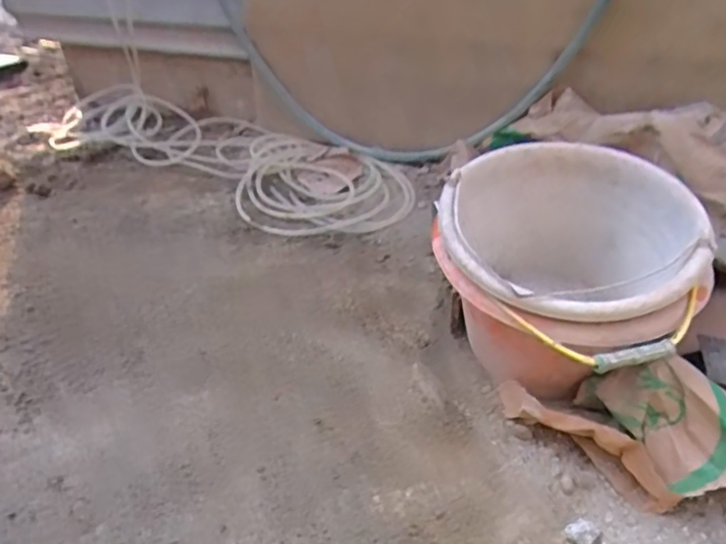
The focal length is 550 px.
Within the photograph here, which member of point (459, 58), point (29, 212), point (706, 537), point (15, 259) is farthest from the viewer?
point (459, 58)

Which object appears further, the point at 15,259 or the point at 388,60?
the point at 388,60

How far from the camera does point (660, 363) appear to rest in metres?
0.536

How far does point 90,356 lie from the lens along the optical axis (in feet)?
2.588

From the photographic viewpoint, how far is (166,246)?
3.371ft

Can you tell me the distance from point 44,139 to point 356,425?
128.7cm

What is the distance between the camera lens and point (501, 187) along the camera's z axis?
0.709 m

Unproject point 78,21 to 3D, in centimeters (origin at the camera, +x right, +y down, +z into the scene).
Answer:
(-77.0, -67.7, 150.0)

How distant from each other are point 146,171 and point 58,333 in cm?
58.0

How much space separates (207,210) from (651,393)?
0.875 metres

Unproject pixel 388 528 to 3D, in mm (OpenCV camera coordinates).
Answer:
(26, 261, 563)

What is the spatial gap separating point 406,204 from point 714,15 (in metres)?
0.570

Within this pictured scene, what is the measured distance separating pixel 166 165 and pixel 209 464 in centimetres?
86.8

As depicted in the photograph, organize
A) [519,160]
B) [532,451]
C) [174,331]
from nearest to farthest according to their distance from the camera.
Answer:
1. [532,451]
2. [519,160]
3. [174,331]

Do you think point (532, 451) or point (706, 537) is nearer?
point (706, 537)

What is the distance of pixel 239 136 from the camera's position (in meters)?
1.380

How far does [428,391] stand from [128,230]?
0.697 metres

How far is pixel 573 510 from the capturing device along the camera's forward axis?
0.560 m

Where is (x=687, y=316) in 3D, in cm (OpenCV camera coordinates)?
(31.0, 4.3, 53.1)

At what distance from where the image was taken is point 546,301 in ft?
1.679

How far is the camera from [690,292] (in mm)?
534

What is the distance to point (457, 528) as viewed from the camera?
0.558 m
